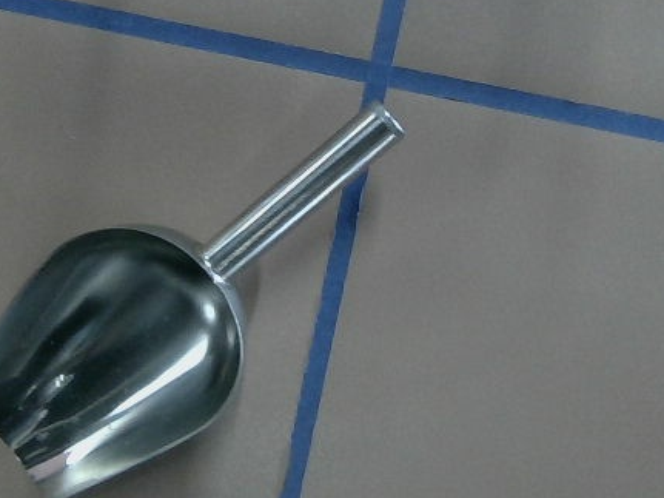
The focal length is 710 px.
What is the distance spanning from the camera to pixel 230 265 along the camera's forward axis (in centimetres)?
29.0

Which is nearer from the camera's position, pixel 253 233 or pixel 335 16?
pixel 253 233

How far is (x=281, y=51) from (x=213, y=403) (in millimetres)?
161

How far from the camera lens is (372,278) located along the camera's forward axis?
1.105 ft

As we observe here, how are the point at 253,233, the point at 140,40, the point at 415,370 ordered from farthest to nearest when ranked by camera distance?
the point at 415,370, the point at 140,40, the point at 253,233

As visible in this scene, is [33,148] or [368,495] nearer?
[33,148]

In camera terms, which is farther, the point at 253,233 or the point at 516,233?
the point at 516,233

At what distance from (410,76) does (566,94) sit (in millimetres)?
71

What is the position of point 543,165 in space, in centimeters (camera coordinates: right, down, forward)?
(9.7, -3.8, 33.3)

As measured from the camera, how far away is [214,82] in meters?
0.324

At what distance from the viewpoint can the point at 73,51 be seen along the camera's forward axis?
320 mm

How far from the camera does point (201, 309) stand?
0.317 meters

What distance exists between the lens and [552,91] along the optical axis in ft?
1.078

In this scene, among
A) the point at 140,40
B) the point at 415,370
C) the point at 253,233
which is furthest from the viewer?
the point at 415,370

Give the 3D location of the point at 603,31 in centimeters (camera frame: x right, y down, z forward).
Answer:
(12.2, -9.8, 32.6)

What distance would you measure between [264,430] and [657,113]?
23.4 cm

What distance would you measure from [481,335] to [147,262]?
0.519 feet

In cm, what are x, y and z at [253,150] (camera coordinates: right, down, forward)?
(-3.7, -4.6, 32.8)

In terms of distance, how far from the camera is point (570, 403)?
346mm

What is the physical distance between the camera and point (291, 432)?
1.130 ft

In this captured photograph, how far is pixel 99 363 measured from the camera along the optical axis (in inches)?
12.57

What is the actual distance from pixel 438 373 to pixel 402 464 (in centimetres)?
4.7
